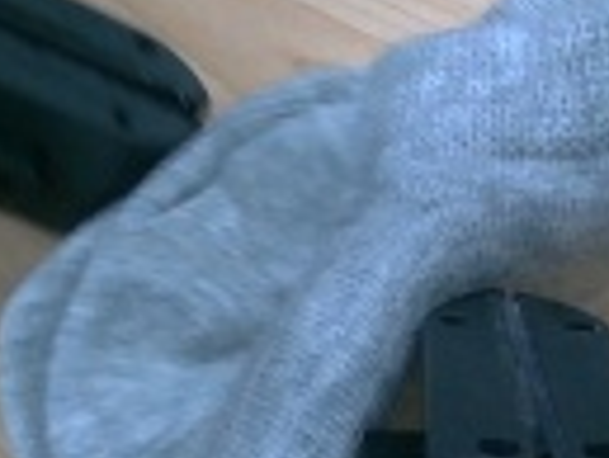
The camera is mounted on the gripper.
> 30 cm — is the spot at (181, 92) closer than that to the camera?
Yes
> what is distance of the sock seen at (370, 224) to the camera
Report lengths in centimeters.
About 9.3 cm
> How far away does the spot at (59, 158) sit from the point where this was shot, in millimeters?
About 140 mm
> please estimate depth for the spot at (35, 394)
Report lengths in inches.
About 4.4 in
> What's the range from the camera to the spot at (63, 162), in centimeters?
About 14.1 cm
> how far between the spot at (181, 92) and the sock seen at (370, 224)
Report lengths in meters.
About 0.062 m
